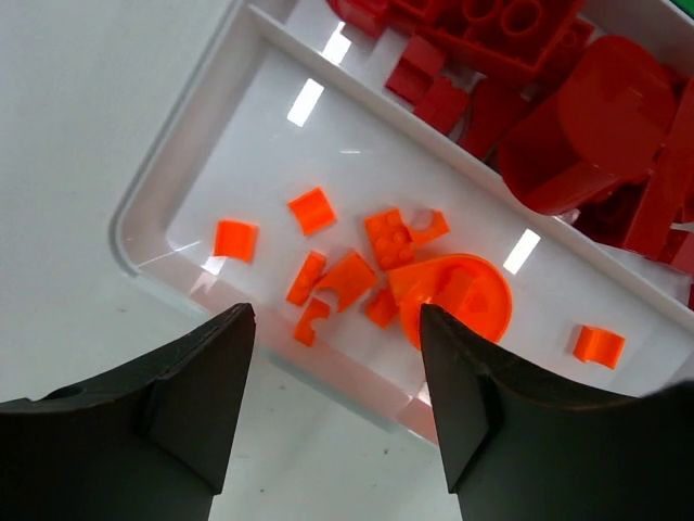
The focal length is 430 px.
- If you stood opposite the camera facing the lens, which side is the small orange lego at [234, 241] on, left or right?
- right
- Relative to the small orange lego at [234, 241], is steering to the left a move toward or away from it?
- toward
